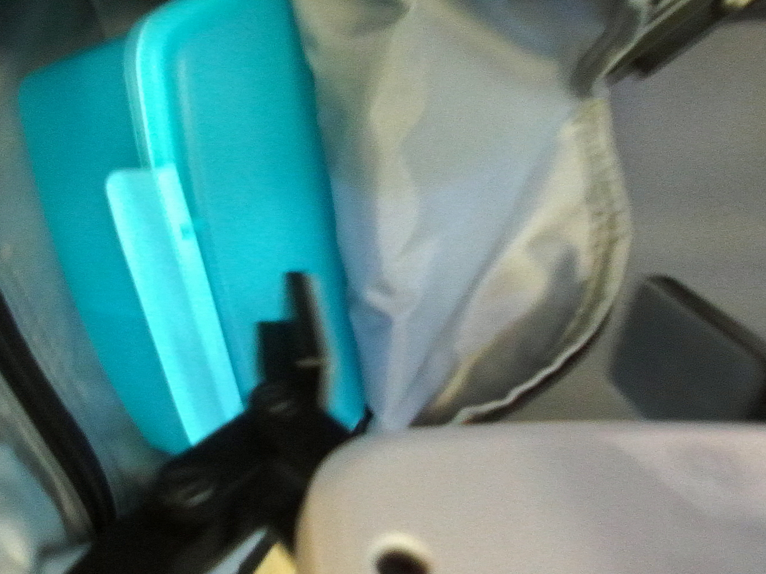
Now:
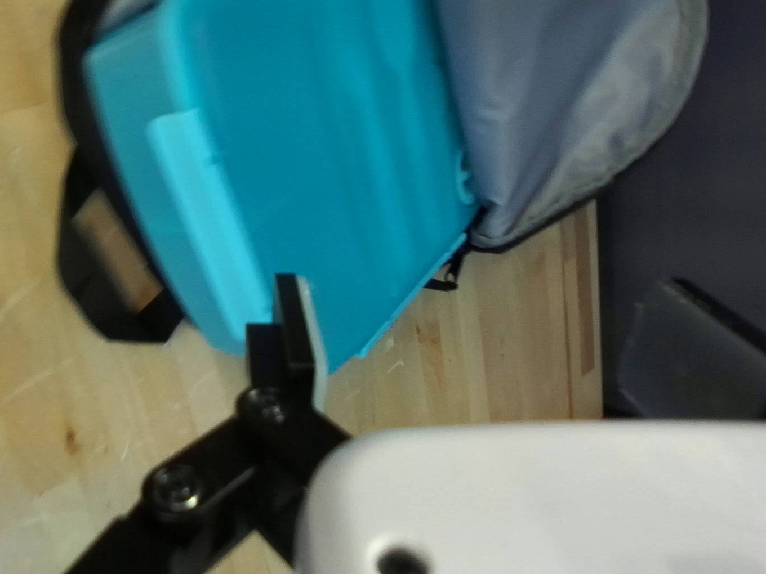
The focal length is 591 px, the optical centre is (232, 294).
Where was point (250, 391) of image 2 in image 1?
on the gripper
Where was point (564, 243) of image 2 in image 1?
hidden
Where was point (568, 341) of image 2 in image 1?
hidden
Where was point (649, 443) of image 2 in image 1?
on the gripper
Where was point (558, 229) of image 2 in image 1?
hidden
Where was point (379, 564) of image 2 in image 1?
on the gripper
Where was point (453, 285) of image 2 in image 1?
hidden
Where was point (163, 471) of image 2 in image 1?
on the gripper
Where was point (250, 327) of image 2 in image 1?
on the gripper
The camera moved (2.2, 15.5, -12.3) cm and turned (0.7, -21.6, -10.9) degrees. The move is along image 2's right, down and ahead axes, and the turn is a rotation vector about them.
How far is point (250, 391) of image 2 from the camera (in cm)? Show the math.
Match in image 1: it moves with the camera, so can't triangulate
Estimated depth ≈ 10.8 cm
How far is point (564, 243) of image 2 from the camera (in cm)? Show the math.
Match in image 1: hidden, so can't triangulate
Estimated depth ≈ 62.6 cm
